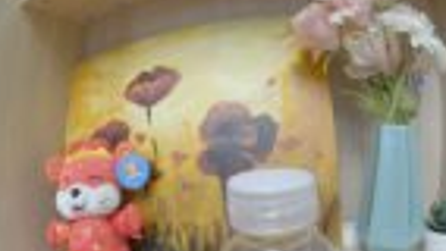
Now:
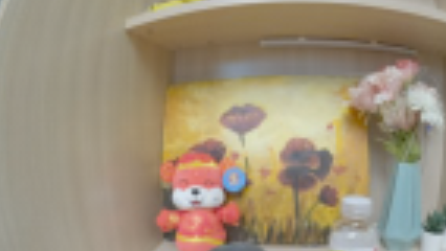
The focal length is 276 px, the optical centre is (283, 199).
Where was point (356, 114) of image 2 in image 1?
[310, 59]
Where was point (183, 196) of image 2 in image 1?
[64, 199]
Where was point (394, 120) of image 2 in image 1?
[368, 58]
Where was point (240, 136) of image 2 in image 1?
[146, 110]
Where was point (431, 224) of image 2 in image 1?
[439, 219]
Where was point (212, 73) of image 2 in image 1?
[124, 40]
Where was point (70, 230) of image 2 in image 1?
out of view
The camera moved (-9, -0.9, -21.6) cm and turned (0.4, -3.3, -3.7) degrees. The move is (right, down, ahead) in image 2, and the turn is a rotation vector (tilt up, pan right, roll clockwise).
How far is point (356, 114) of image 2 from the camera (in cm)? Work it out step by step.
Same point in image 1: (310, 59)
Lens distortion: too large to triangulate
Depth by eye ≈ 60.1 cm
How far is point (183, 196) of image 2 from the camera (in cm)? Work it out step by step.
Same point in image 1: (64, 199)
Lens distortion: too large to triangulate
Depth by eye ≈ 52.7 cm
